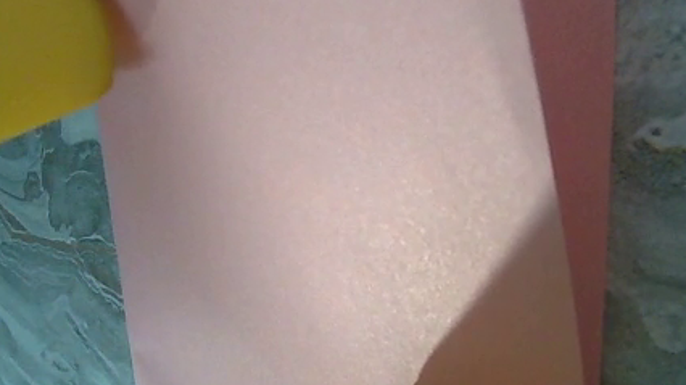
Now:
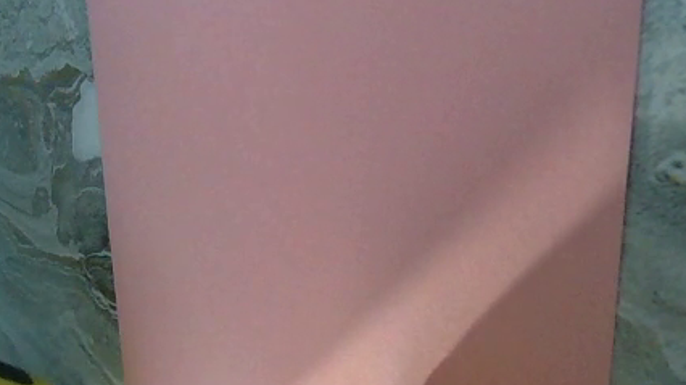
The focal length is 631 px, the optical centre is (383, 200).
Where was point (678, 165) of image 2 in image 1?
[656, 131]
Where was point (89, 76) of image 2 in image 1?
hidden
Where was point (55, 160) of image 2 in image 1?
[45, 144]
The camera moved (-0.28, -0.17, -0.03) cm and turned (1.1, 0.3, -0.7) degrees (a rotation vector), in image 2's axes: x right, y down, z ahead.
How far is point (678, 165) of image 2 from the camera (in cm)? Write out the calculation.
Match in image 1: (656, 131)
Lens distortion: small
Without the rotation = (656, 131) rotated by (-1.1, -0.3, 0.7) degrees = (652, 147)
Disparity in x = 652 - 678 = -26 px
Pixels from centre = 652 - 383 = 269 px
Depth = (focal length * move right - pixels from centre * move ahead) / disparity = (631 * (-0.28) - 269 * (-0.03)) / (-26) = (-176.68 - (-8.07)) / (-26) = -168.61 / (-26) = 6.5 cm
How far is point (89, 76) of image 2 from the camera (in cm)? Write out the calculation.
Match in image 1: hidden, so can't triangulate
Estimated depth ~ 12.7 cm
